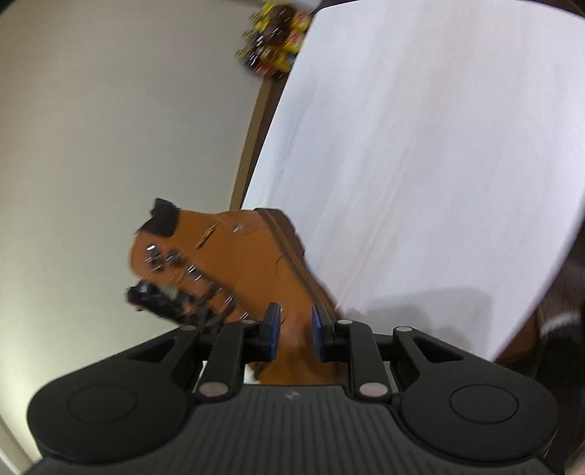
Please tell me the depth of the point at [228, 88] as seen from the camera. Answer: 1.514 m
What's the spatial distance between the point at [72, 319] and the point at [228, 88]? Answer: 1.884 m
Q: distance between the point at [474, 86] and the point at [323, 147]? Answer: 0.161 m
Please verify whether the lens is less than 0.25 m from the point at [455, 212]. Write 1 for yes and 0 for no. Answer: 1
